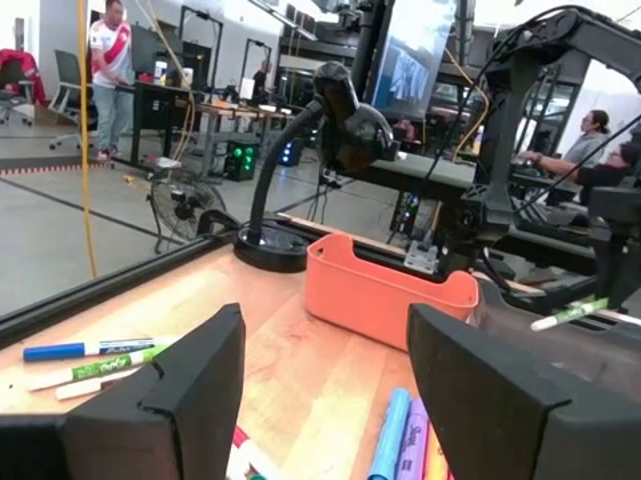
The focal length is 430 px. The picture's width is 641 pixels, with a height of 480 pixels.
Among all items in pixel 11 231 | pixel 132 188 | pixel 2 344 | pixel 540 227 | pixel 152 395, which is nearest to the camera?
pixel 152 395

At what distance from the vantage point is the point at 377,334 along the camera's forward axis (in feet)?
1.675

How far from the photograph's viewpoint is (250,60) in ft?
17.792

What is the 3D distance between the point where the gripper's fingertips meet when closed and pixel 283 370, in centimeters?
33.3

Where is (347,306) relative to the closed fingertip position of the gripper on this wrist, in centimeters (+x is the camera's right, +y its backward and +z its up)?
(3.0, -40.3, -5.7)

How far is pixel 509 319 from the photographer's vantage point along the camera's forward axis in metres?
0.573

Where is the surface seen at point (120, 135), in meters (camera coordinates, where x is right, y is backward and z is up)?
(-2.237, -4.658, 1.173)

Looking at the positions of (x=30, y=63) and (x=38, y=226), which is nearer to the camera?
(x=38, y=226)

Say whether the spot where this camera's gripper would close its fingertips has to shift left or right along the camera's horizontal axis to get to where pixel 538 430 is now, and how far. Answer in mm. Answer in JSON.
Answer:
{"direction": "right", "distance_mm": 30}

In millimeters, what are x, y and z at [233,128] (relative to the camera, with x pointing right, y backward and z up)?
(-1119, -5422, 1412)

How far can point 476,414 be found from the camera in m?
0.077

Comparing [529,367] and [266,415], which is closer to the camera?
[529,367]

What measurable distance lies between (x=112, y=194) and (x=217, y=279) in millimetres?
3633

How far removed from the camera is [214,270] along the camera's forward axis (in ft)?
1.976

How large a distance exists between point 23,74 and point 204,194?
4.379 metres

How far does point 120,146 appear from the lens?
4901 millimetres

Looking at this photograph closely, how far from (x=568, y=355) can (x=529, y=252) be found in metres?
0.559

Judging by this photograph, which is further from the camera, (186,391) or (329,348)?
(329,348)

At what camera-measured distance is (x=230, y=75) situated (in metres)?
5.380

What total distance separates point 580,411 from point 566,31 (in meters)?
0.697

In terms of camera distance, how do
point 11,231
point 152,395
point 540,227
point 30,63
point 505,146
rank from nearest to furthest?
point 152,395
point 505,146
point 540,227
point 11,231
point 30,63

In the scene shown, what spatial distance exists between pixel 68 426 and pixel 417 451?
34.7cm

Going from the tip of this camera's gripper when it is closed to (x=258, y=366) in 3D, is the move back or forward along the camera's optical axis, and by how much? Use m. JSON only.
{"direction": "forward", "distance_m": 0.307}

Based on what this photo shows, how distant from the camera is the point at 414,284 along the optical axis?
1.991ft

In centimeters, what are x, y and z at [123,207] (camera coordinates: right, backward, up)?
(-165.1, -348.6, 27.4)

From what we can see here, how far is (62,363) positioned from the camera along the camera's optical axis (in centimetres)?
34.6

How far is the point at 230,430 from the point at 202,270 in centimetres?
52.5
